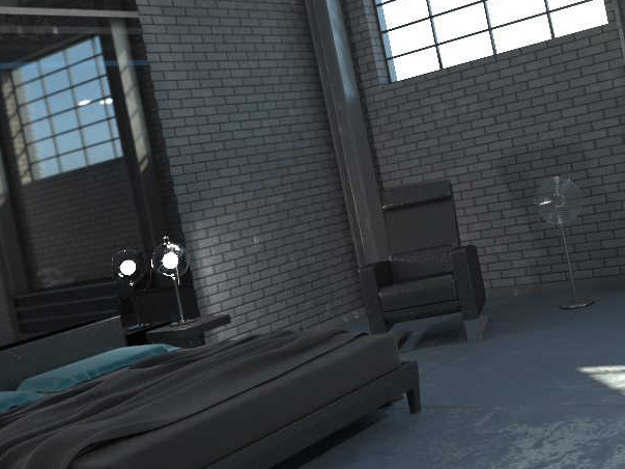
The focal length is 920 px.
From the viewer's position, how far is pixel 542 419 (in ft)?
13.5

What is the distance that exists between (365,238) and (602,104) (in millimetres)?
2494

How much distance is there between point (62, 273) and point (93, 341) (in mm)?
477

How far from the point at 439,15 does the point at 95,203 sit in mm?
3492

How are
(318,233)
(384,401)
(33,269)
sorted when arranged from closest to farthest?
(384,401) < (33,269) < (318,233)

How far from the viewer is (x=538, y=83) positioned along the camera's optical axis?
23.7 feet

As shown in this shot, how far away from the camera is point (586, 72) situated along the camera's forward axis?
6.96 meters

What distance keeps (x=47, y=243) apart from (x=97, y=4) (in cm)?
172

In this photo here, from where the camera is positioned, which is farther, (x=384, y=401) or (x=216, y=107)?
(x=216, y=107)

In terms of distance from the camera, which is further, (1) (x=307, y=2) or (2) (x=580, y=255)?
(1) (x=307, y=2)

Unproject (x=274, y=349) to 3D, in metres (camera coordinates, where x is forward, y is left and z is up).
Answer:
(4.78, 0.19, -0.58)

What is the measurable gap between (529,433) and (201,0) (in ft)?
15.5

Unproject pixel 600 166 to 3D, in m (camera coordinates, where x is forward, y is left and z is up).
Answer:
(7.02, -2.25, 0.53)

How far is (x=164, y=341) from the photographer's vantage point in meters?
6.32

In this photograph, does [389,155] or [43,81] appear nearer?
[43,81]

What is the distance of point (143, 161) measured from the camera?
6.57 meters

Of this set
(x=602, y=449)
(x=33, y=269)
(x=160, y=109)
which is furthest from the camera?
(x=160, y=109)

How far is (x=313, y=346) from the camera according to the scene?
4.70m

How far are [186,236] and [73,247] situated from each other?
3.58ft

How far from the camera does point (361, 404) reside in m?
4.33

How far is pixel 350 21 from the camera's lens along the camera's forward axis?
8307mm

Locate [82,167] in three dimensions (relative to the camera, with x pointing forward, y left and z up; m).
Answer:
(6.18, 1.51, 0.44)

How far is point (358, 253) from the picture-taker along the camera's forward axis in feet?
27.3
